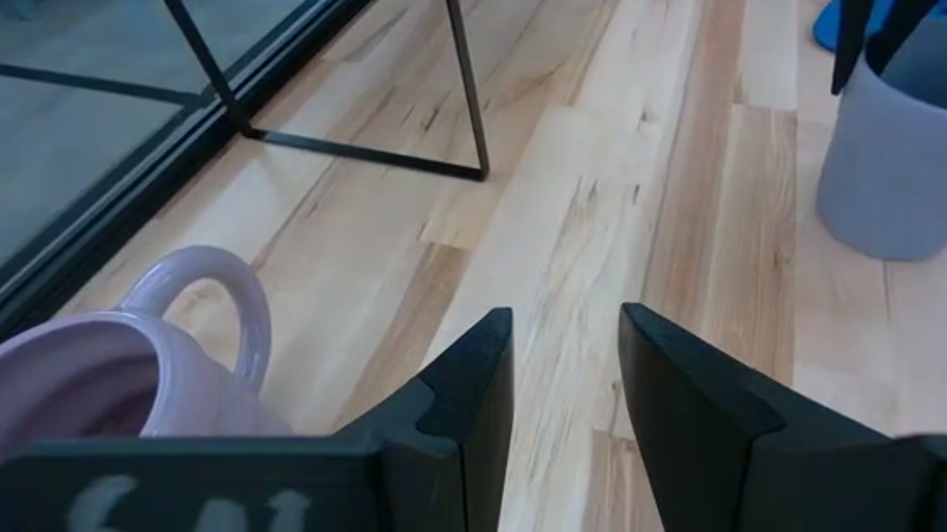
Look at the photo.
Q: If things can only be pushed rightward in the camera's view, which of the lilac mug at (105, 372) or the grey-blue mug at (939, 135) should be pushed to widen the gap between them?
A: the grey-blue mug
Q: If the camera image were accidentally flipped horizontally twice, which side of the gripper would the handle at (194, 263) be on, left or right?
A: left
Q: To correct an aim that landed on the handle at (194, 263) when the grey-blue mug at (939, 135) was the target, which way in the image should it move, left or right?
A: right
